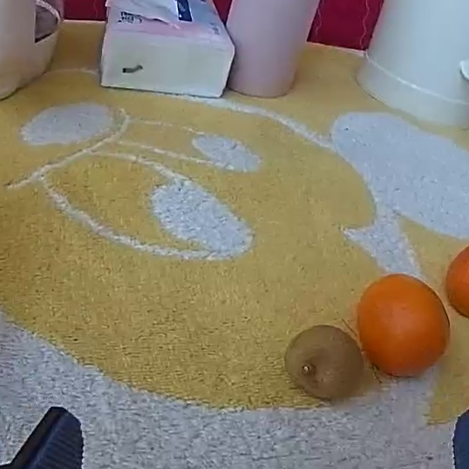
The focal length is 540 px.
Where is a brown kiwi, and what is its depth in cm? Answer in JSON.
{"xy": [324, 363], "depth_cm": 19.0}
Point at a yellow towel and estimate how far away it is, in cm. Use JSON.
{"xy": [121, 256], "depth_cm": 23.4}
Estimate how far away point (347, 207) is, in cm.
30.4
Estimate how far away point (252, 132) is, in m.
0.337
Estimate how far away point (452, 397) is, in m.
0.215
